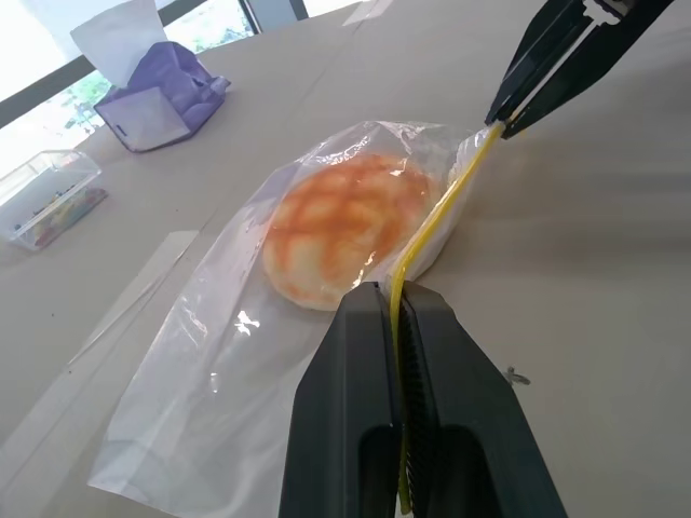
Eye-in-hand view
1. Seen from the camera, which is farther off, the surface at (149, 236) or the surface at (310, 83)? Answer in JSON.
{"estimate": "surface at (310, 83)"}
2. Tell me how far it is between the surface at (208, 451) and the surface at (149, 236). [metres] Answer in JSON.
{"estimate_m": 0.209}
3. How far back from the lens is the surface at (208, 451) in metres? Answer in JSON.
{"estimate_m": 0.164}
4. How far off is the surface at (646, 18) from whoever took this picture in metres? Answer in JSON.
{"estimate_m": 0.152}
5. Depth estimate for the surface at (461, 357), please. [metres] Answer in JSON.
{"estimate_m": 0.067}
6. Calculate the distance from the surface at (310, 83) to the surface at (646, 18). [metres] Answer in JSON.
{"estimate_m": 0.332}
